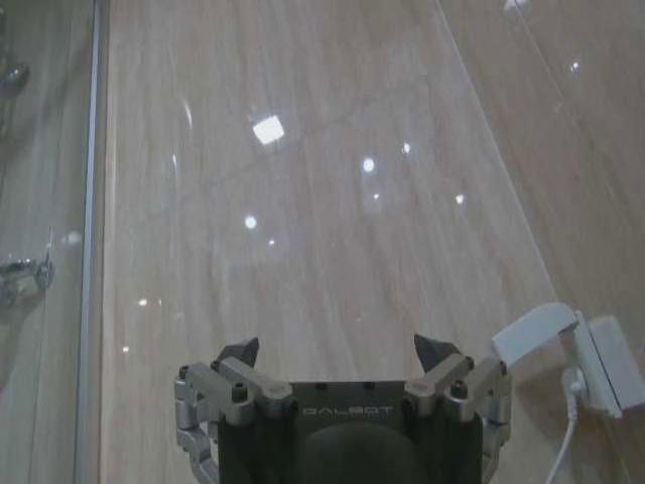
Depth estimate for point (346, 149), please. Use centimetres. Answer: 79.5 centimetres
which of point (263, 78) and point (544, 377) does the camera see from farther away Answer: Point (263, 78)
Point (332, 238) is it farther from camera than point (29, 330)? Answer: Nope
Can you tell how far point (110, 140) is from the camera (centimetres)? Answer: 102.9 centimetres
Work out how far point (185, 216) is from the camera's viewpoint. Use centimetres. Answer: 89.0 centimetres
Checking: how far is point (29, 330) from point (263, 78) (centimetres)? Answer: 86.1 centimetres
Not the pixel distance, the real one: how far is point (185, 216) from point (332, 238) (centimetres)? Answer: 42.8 centimetres
